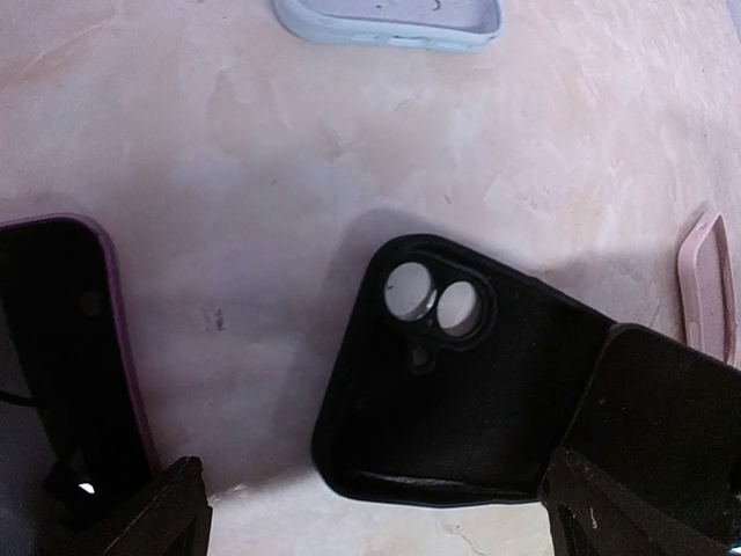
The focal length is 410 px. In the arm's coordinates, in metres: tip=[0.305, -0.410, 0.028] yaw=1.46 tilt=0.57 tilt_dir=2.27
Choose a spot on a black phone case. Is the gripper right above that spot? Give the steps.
Black phone case: pixel (452, 394)
Spot straight below the gripper: (351, 453)
Gap right in the picture ≈ 0.033 m
Gap up in the picture ≈ 0.013 m
Picture right, in the arm's axes = (cos(yaw), sin(yaw)) = (cos(1.46), sin(1.46)) = (0.111, 0.994)
Picture up, in the arm's axes = (-sin(yaw), cos(yaw)) = (-0.994, 0.111)
Move = gap right × picture right + gap up × picture up = 0.033 × (0.111, 0.994) + 0.013 × (-0.994, 0.111) = (-0.009, 0.034) m
Target = tip + move = (0.305, -0.410) + (-0.009, 0.034) = (0.296, -0.376) m
Distance to move = √((-0.009)² + 0.034²) = 0.035 m
Lined up (within 0.02 m)? 0.035 ≥ 0.02, so no
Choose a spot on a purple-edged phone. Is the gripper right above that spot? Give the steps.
Purple-edged phone: pixel (70, 348)
Spot straight below the gripper: (351, 453)
Gap right in the picture ≈ -0.072 m
Gap up in the picture ≈ 0.037 m
Picture right, in the arm's axes = (cos(yaw), sin(yaw)) = (cos(1.46), sin(1.46)) = (0.111, 0.994)
Picture up, in the arm's axes = (-sin(yaw), cos(yaw)) = (-0.994, 0.111)
Move = gap right × picture right + gap up × picture up = -0.072 × (0.111, 0.994) + 0.037 × (-0.994, 0.111) = (-0.045, -0.067) m
Target = tip + move = (0.305, -0.410) + (-0.045, -0.067) = (0.260, -0.477) m
Distance to move = √((-0.045)² + (-0.067)²) = 0.081 m
Lined up (within 0.02 m)? 0.081 ≥ 0.02, so no
